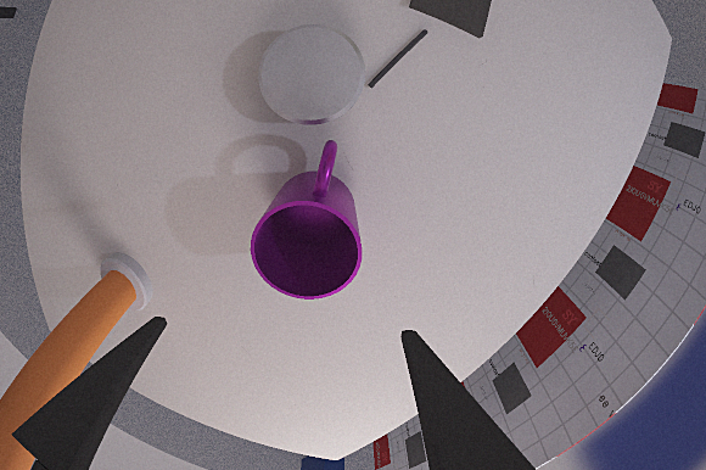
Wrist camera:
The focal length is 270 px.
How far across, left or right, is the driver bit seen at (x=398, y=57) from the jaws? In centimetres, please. Maybe 7.6 cm to the right.
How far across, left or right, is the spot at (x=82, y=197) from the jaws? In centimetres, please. Maybe 32.8 cm to the left.
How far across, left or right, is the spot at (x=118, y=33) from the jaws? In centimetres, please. Maybe 22.0 cm to the left.
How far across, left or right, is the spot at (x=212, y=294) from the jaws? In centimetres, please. Maybe 13.7 cm to the left.
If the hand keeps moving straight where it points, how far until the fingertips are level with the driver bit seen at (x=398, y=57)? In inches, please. Something like 7.1 in.
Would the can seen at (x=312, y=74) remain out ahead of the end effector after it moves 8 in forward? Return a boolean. False
